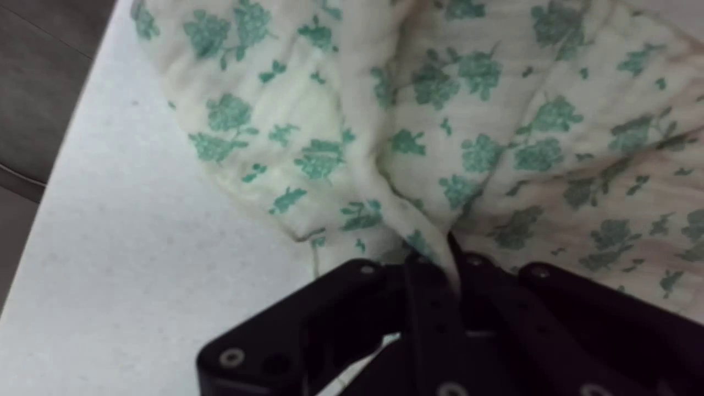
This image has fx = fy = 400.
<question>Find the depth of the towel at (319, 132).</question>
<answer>13.9 centimeters</answer>
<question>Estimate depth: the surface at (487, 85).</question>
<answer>14.1 centimeters</answer>
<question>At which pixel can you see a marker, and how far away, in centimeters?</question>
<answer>not in frame</answer>
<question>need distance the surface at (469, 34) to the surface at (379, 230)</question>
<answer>7.8 centimeters</answer>
